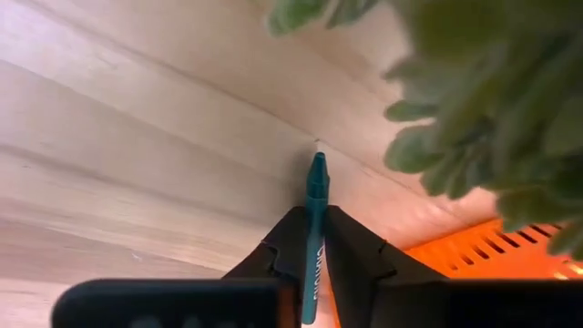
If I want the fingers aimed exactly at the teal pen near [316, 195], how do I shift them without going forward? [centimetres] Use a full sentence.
For a straight-on approach to the teal pen near [316, 195], shift the end effector 0.2 cm left and 1.3 cm up.

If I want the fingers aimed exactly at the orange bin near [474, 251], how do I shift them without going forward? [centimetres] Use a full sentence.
For a straight-on approach to the orange bin near [474, 251], shift the end effector 6.7 cm right and 2.1 cm down.

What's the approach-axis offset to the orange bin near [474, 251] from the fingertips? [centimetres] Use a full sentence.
In the gripper's forward direction, the gap from the tips to the orange bin near [474, 251] measures 0.7 cm.

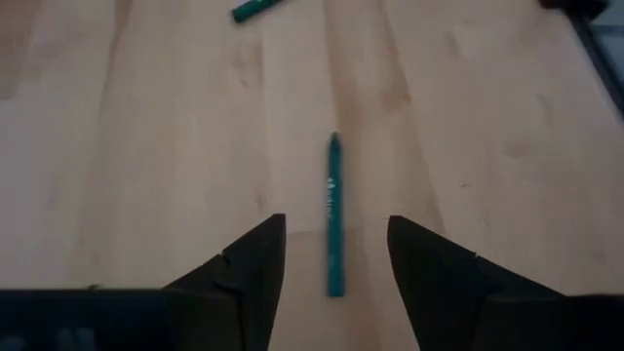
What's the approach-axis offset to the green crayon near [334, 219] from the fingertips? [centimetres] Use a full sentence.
In the gripper's forward direction, the gap from the tips to the green crayon near [334, 219] measures 5.5 cm.

